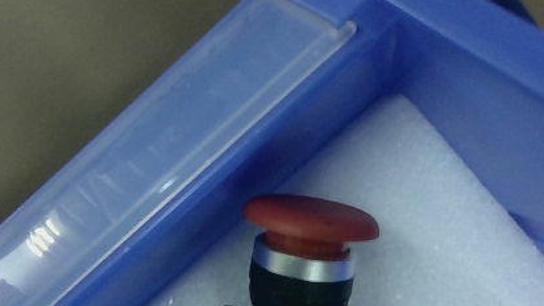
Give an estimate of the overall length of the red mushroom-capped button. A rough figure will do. ~0.04 m
